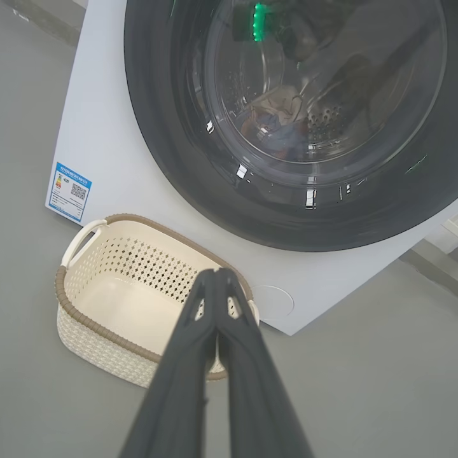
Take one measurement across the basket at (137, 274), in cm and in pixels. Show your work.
Real size ≈ 23.6 cm
Opposite edges: (79, 355), (170, 230)
Apparent size = √((170 - 79)² + (355 - 230)²) = 155 px
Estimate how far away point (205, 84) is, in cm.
42.8
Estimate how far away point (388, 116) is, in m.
0.421
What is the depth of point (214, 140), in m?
0.450
